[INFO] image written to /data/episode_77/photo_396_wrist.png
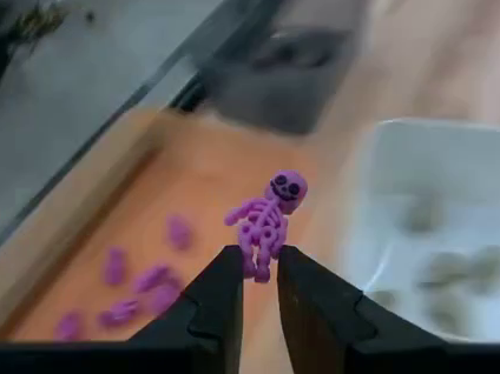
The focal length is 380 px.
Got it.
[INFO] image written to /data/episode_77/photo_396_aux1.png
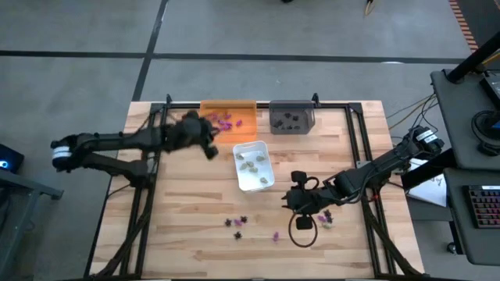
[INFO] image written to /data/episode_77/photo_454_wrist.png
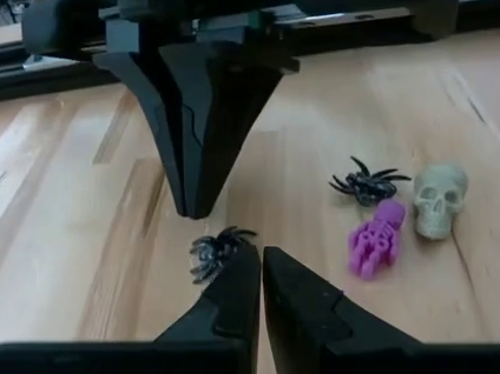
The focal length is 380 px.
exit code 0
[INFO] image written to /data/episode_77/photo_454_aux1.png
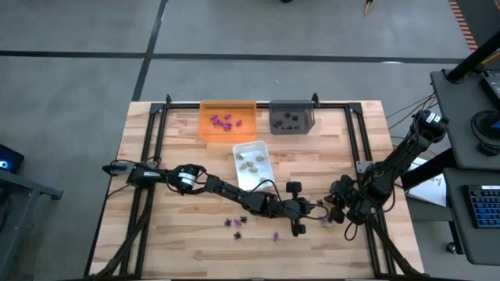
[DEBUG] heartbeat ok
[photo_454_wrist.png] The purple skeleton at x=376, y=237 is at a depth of 5.8 inches.
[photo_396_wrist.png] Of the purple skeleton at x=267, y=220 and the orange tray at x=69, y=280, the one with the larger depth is the orange tray.
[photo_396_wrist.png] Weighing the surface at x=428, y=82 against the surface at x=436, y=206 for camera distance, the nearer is the surface at x=436, y=206.
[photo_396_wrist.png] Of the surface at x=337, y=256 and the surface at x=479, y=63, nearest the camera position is the surface at x=337, y=256.
